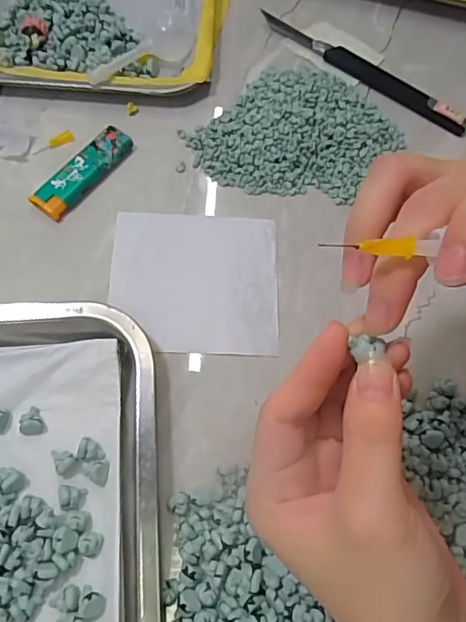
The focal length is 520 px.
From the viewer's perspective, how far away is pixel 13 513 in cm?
27.1

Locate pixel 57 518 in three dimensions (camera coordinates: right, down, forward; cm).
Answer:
(-9.3, 11.0, 27.3)

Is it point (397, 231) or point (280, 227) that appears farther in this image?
point (280, 227)

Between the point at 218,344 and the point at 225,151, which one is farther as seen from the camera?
the point at 225,151

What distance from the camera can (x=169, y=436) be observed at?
301 mm

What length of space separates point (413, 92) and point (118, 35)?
0.234 m

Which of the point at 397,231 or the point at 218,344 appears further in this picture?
the point at 218,344

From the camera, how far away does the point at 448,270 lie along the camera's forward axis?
15.7 cm

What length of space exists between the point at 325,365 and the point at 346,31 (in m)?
0.355

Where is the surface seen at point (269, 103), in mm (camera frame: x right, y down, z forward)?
(27, -152, 375)

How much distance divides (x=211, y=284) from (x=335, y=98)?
17.6 cm

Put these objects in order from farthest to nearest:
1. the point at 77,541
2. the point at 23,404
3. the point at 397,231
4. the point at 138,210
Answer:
1. the point at 138,210
2. the point at 23,404
3. the point at 77,541
4. the point at 397,231

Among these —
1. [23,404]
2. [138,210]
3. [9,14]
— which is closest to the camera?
[23,404]

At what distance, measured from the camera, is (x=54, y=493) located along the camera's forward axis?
28.5cm

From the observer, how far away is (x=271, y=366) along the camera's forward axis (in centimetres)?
32.2

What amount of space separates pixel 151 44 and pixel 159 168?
3.84 inches

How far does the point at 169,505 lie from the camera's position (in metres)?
0.288

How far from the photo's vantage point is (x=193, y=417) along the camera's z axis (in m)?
0.308

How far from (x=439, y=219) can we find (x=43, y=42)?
35.1 cm

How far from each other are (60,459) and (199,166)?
0.216 meters

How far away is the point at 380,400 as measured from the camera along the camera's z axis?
0.176 meters

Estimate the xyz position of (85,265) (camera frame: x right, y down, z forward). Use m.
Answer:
(-0.097, -0.030, 0.336)

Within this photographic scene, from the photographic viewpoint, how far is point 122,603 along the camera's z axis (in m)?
0.265
